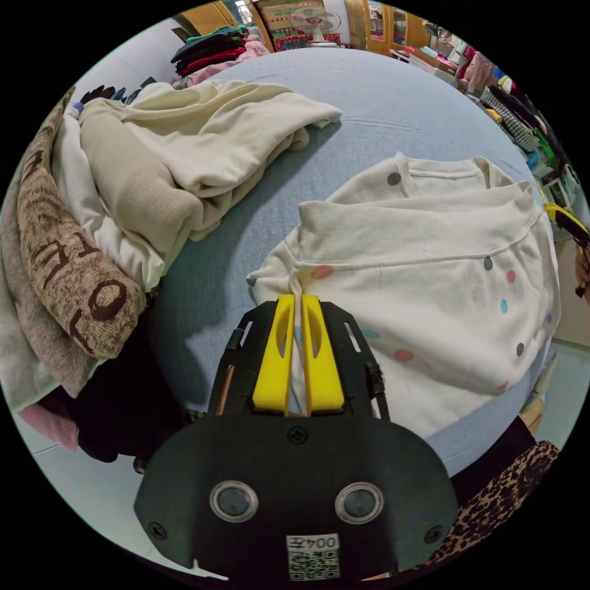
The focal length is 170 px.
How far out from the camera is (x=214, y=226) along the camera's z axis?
0.205m

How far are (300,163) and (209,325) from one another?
25.5 cm

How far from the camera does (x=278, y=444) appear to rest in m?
0.043

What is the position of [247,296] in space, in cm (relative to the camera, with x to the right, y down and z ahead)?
(-6.1, -0.6, 21.0)

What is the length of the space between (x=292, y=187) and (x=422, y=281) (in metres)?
0.194

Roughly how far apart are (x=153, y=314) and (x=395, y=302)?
0.366m

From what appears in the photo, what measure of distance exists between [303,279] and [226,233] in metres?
0.126

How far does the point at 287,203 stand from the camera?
0.650 ft

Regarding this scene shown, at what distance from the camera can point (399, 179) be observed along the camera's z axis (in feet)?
0.503

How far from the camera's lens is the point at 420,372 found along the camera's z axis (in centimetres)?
16.9

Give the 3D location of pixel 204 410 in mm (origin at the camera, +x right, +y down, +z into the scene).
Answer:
(-153, 181, 229)

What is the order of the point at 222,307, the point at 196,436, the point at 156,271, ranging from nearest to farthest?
the point at 196,436, the point at 156,271, the point at 222,307

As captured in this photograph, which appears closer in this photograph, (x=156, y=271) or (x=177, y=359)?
(x=156, y=271)

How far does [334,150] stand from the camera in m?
0.184

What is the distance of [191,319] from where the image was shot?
0.744 feet

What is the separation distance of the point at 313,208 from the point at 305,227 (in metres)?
0.022

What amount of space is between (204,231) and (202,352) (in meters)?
0.170

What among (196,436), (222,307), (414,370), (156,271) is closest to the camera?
(196,436)

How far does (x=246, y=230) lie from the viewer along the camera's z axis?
208 millimetres

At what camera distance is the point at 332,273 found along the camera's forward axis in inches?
7.08

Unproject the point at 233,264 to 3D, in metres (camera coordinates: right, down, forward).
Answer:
(-0.081, -0.047, 0.212)

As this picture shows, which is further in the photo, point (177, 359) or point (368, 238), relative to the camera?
point (177, 359)

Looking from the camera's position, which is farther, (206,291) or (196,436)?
(206,291)
